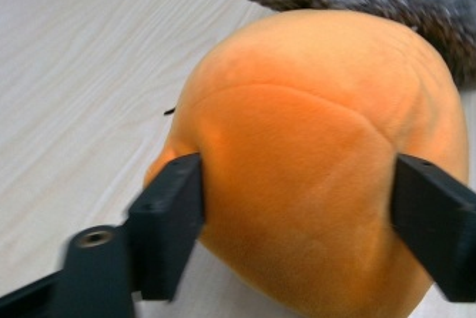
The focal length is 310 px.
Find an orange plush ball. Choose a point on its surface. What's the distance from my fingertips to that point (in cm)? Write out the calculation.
Where the fingertips would meet: pixel (295, 174), depth ≈ 11.4 cm
Orange plush ball: pixel (309, 160), depth ≈ 8.2 cm
Forward = object depth − fingertip depth = 8.2 − 11.4 = -3.2 cm
Right of the fingertips ≈ 0.1 cm
Down from the fingertips ≈ -0.6 cm
Total distance = √(forward² + right² + down²) = √((-3.2)² + 0.1² + (-0.6)²) = 3.3 cm
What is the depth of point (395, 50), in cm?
9.5
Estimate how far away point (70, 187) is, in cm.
19.2
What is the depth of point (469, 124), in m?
0.214
